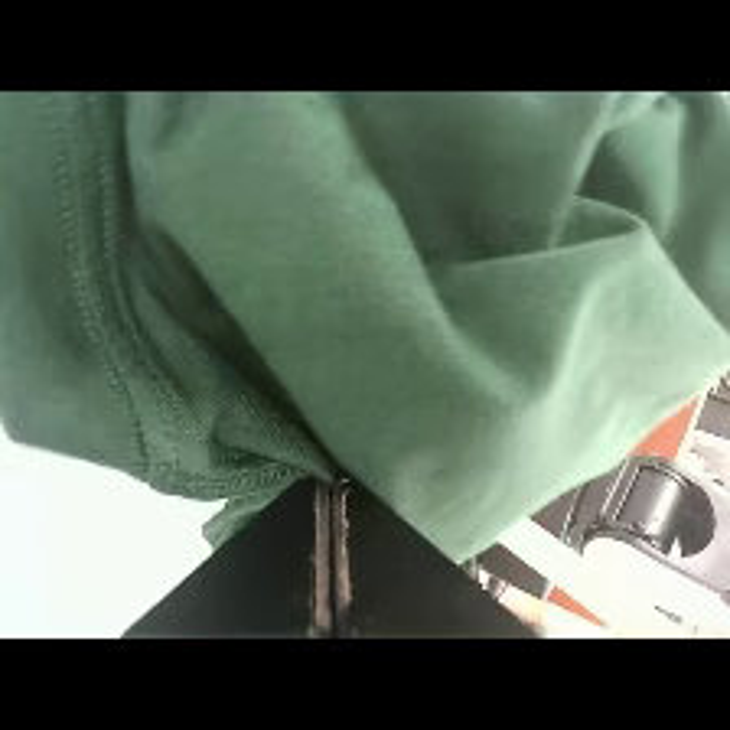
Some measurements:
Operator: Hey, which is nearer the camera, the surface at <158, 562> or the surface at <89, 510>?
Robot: the surface at <89, 510>
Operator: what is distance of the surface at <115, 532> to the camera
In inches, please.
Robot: approximately 10.2 inches
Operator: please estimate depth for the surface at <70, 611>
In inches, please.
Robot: approximately 10.0 inches
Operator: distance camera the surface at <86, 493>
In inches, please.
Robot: approximately 9.4 inches
